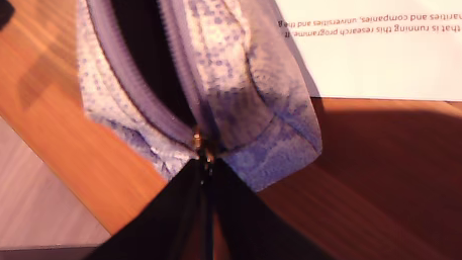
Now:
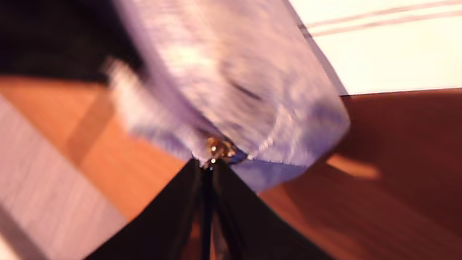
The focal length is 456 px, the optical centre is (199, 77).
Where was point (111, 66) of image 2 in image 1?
moved
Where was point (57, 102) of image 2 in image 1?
[5, 77]
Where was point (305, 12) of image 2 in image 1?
[290, 11]
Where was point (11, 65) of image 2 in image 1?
moved
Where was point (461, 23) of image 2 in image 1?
[446, 39]
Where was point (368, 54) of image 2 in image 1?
[351, 59]
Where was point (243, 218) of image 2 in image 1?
on the gripper
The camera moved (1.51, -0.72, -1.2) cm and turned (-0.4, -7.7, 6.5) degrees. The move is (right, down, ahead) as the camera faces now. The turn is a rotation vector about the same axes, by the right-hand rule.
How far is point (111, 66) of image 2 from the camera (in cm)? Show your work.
Same point in image 1: it moved, so can't triangulate
Depth ≈ 13.6 cm
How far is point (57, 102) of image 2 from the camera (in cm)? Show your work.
Same point in image 1: (5, 77)
Lens distortion: small
Without the rotation = (5, 77) rotated by (0.4, 7.7, -6.5) degrees = (75, 91)
Disparity in x = 75 - 57 = 18 px
Pixels from centre = 75 - 199 = -124 px
Depth = (focal length * move right - pixels from centre * move ahead) / disparity = (456 * 1.51 - (-124) * (-1.2)) / 18 = (688.56 - 148.8) / 18 = 539.76 / 18 = 30.0 cm
